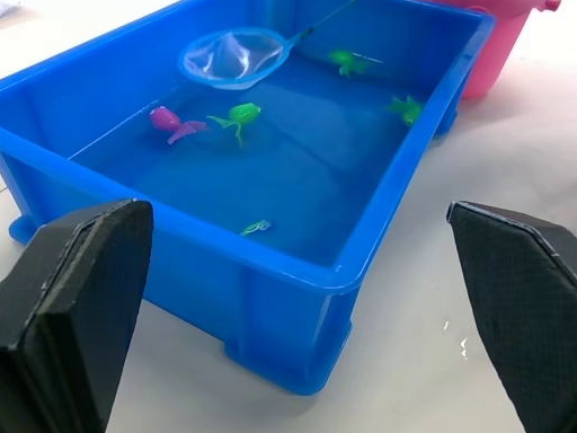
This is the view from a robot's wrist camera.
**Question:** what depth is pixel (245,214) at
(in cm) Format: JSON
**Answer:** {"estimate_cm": 24.4}

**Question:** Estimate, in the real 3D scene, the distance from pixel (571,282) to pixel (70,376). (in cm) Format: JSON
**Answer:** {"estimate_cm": 7.3}

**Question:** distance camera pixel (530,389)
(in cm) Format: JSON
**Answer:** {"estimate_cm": 7.1}

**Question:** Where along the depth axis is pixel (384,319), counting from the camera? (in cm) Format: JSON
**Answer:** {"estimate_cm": 20.9}

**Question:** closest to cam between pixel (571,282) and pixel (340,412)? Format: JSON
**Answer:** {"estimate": "pixel (571,282)"}

